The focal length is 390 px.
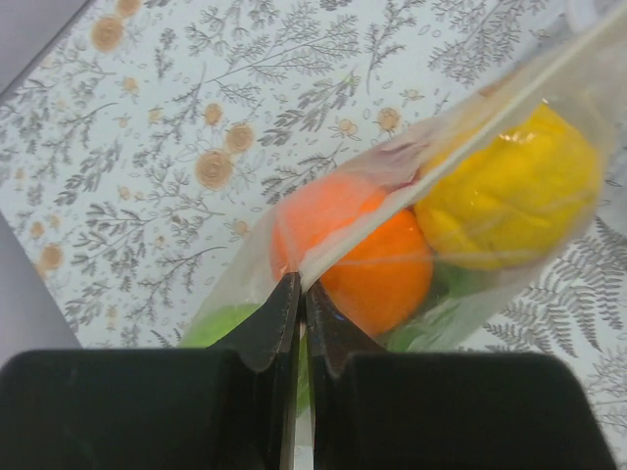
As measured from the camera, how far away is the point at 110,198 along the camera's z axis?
413 millimetres

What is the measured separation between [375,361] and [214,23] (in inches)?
16.89

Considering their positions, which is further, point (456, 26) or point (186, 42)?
point (186, 42)

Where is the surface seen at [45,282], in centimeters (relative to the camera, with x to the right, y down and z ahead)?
(-29.9, 5.0, 43.6)

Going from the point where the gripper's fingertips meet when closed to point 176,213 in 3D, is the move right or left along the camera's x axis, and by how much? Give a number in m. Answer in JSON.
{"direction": "left", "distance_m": 0.131}

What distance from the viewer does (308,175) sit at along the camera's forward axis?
359 millimetres

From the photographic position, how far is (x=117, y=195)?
41.1 cm

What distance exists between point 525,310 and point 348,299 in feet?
0.750

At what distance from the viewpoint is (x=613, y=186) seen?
0.298m

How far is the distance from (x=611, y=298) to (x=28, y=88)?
0.622 m

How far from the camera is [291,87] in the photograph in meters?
0.363

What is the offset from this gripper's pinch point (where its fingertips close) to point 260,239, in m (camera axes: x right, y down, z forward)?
(-0.042, -0.018, 0.215)

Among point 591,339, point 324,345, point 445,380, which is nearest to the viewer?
point 445,380

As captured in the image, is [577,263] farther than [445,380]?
Yes

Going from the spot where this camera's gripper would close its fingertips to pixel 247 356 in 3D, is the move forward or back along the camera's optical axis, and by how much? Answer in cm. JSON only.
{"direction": "back", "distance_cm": 7.6}

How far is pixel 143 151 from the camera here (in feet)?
1.323

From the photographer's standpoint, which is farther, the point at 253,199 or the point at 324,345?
the point at 253,199

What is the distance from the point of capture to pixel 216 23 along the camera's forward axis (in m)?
0.383

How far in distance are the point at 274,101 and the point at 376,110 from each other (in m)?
0.098

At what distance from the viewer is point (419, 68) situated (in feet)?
1.098

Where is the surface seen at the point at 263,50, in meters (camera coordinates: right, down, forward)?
(-0.041, -0.183, 0.370)

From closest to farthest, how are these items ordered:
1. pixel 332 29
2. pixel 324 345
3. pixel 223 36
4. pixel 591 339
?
pixel 324 345 < pixel 591 339 < pixel 332 29 < pixel 223 36

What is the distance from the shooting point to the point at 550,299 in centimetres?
30.9

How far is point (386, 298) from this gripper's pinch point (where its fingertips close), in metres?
0.037

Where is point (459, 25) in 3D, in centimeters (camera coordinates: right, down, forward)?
(13.2, -18.3, 32.6)

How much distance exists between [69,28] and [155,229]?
255 mm

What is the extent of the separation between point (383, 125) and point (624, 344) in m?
0.260
